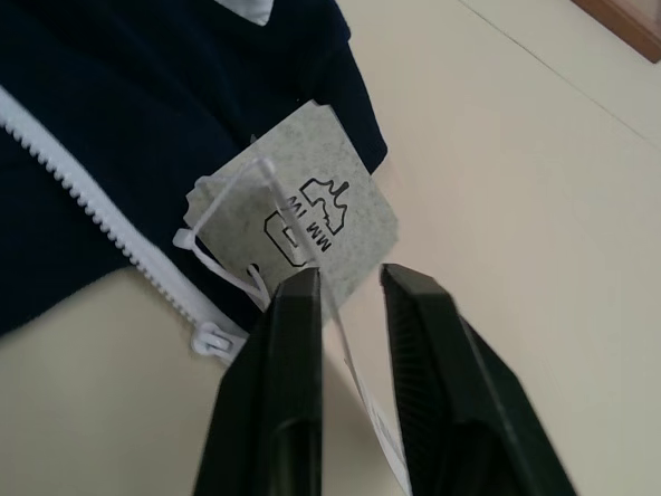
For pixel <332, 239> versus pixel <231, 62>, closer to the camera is pixel <332, 239>.
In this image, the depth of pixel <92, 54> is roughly 13.6 centimeters.
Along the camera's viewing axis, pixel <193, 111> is 14.3 centimeters out.
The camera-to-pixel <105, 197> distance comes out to 12.1 centimeters.
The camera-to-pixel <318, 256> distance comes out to 13.3 centimeters.
